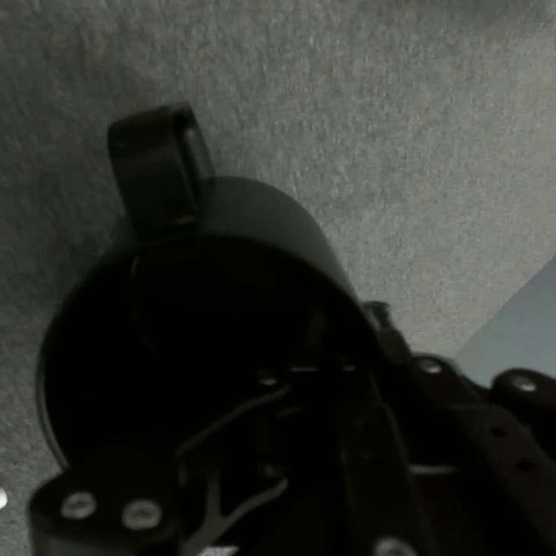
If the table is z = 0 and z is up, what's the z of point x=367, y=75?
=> It's 0.000 m up.
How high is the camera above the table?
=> It's 0.180 m up.
